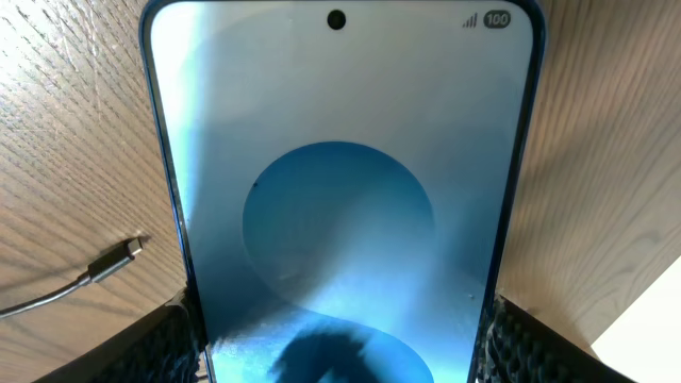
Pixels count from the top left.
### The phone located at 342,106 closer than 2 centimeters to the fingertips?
no

